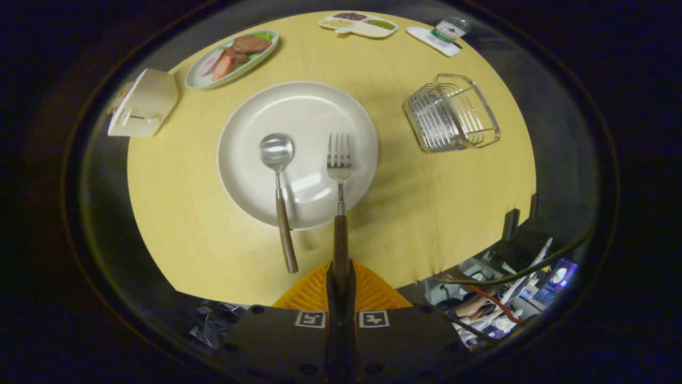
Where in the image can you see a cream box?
(144, 101)

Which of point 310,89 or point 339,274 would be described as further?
point 310,89

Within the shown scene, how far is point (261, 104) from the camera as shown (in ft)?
0.61

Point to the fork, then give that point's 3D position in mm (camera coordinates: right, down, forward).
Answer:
(339, 160), at (-6, -51, 197)

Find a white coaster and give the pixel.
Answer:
[430,40]

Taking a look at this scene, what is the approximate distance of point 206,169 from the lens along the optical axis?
21.5cm

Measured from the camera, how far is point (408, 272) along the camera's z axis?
26.9cm

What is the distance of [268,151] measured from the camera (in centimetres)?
20.7

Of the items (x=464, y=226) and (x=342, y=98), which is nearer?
(x=342, y=98)

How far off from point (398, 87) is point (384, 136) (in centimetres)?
11.2

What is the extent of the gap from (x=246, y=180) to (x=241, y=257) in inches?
6.03

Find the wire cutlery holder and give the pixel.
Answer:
(453, 112)

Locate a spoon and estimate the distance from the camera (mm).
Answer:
(277,176), 209 mm

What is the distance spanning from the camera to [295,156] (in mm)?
219

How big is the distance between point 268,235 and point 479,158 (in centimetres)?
39.7

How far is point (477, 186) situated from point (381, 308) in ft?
0.99

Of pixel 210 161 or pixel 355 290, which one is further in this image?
pixel 210 161

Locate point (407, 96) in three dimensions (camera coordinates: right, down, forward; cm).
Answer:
(10.2, -19.1, 22.4)

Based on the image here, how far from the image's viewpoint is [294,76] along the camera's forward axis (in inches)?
8.04

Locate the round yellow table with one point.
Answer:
(426, 214)

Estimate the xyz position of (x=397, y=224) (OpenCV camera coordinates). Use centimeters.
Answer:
(7.9, 4.3, 25.1)

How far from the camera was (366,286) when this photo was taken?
0.10m

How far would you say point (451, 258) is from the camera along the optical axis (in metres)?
0.28
